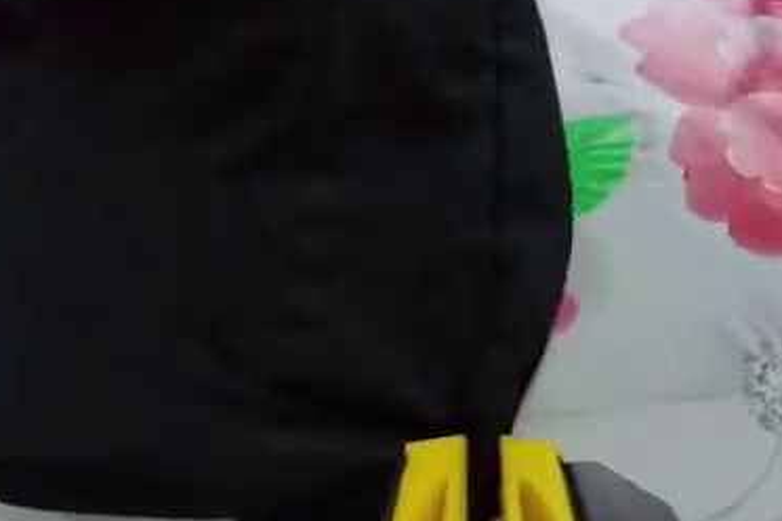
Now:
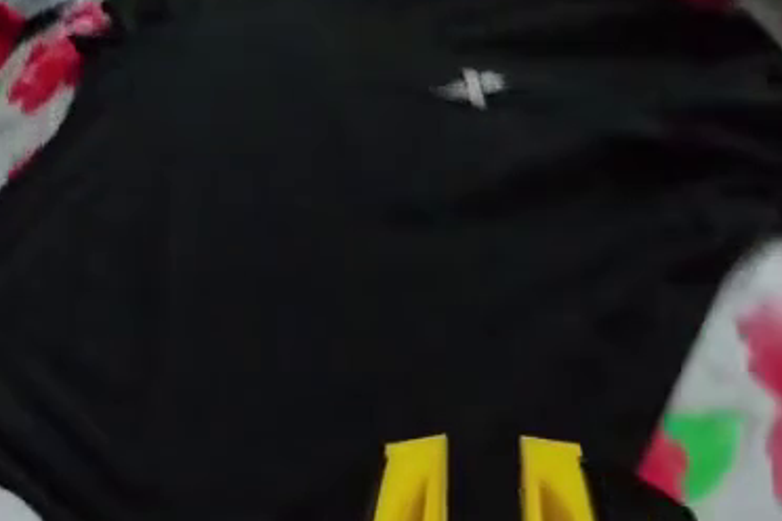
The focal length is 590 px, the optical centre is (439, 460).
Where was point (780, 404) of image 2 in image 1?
[685, 106]
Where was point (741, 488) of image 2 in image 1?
[643, 197]
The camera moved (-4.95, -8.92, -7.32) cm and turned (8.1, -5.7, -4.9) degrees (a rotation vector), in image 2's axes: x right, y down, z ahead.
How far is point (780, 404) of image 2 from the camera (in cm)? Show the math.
Match in image 1: (685, 106)
Lens distortion: too large to triangulate
Depth by eye ≈ 32.0 cm
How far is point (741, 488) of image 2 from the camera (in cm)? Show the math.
Match in image 1: (643, 197)
Lens distortion: too large to triangulate
Depth by eye ≈ 31.3 cm
